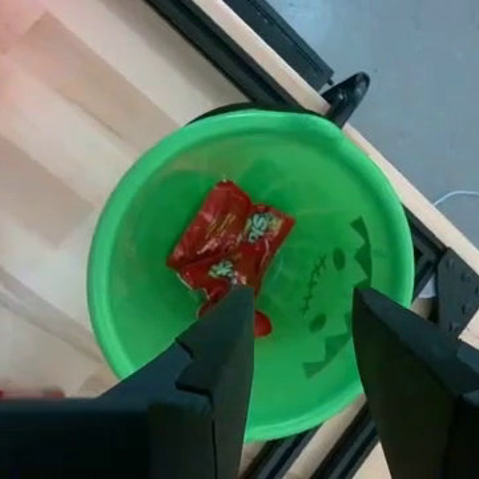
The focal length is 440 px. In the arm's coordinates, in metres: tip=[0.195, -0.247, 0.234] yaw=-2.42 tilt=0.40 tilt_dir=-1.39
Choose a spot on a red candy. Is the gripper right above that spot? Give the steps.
Red candy: pixel (229, 246)
Spot straight below the gripper: (226, 256)
Offset right in the picture ~ 0.004 m
Offset up in the picture ~ 0.007 m
Picture right, in the arm's axes = (cos(yaw), sin(yaw)) = (cos(-2.42), sin(-2.42)) = (-0.751, -0.661)
Picture up, in the arm's axes = (-sin(yaw), cos(yaw)) = (0.661, -0.751)
Move = offset right * picture right + offset up * picture up = 0.004 * (-0.751, -0.661) + 0.007 * (0.661, -0.751) = (0.002, -0.008) m
Goal = tip + move = (0.195, -0.247) + (0.002, -0.008) = (0.197, -0.255) m
Distance to move = sqrt(0.002**2 + (-0.008)**2) = 0.008 m
Lined up (within 0.02 m)? 0.008 < 0.02, so yes
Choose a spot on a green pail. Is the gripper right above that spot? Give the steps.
Green pail: pixel (302, 200)
Spot straight below the gripper: (226, 256)
Offset right in the picture ~ 0.052 m
Offset up in the picture ~ 0.041 m
Picture right, in the arm's axes = (cos(yaw), sin(yaw)) = (cos(-2.42), sin(-2.42)) = (-0.751, -0.661)
Picture up, in the arm's axes = (-sin(yaw), cos(yaw)) = (0.661, -0.751)
Move = offset right * picture right + offset up * picture up = 0.052 * (-0.751, -0.661) + 0.041 * (0.661, -0.751) = (-0.012, -0.065) m
Goal = tip + move = (0.195, -0.247) + (-0.012, -0.065) = (0.183, -0.312) m
Distance to move = sqrt((-0.012)**2 + (-0.065)**2) = 0.066 m
Lined up (within 0.02 m)? 0.066 >= 0.02, so no
